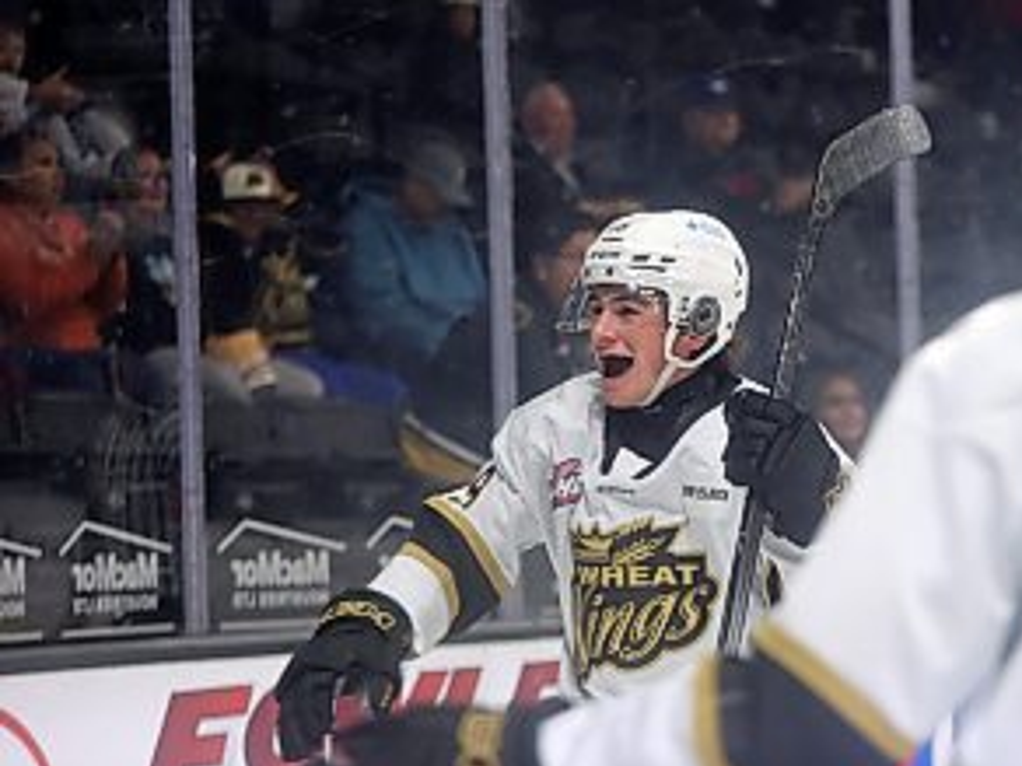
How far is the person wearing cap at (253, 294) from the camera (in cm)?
878.5
